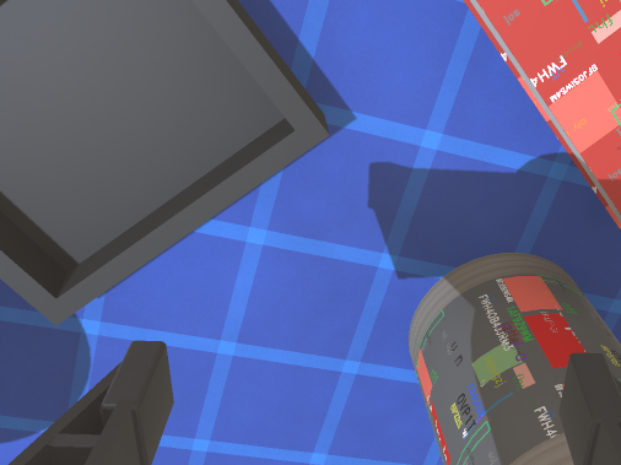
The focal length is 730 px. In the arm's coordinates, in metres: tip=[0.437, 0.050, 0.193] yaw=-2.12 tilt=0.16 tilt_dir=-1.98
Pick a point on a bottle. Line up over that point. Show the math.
Bottle: at (513, 380)
Spot straight below the gripper: (319, 153)
Error right in the picture ≈ 0.050 m
Error up in the picture ≈ -0.046 m
Picture right, in the arm's axes = (cos(yaw), sin(yaw)) = (cos(-2.12), sin(-2.12)) = (-0.522, -0.853)
Picture up, in the arm's axes = (-sin(yaw), cos(yaw)) = (0.853, -0.522)
Move = error right * picture right + error up * picture up = 0.050 * (-0.522, -0.853) + (-0.046) * (0.853, -0.522) = (-0.065, -0.019) m
New position = tip + move = (0.437, 0.050) + (-0.065, -0.019) = (0.372, 0.031) m
Distance to move = sqrt((-0.065)^2 + (-0.019)^2) = 0.068 m
Lined up already (within 0.02 m)? 0.068 >= 0.02, so no
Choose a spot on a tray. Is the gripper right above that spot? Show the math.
Tray: at (76, 103)
Spot straight below the gripper: (319, 153)
Error right in the picture ≈ -0.070 m
Error up in the picture ≈ 0.019 m
Picture right, in the arm's axes = (cos(yaw), sin(yaw)) = (cos(-2.12), sin(-2.12)) = (-0.522, -0.853)
Picture up, in the arm's axes = (-sin(yaw), cos(yaw)) = (0.853, -0.522)
Move = error right * picture right + error up * picture up = -0.070 * (-0.522, -0.853) + 0.019 * (0.853, -0.522) = (0.053, 0.050) m
New position = tip + move = (0.437, 0.050) + (0.053, 0.050) = (0.490, 0.100) m
Distance to move = sqrt(0.053^2 + 0.050^2) = 0.073 m
Lined up (within 0.02 m)? 0.073 >= 0.02, so no
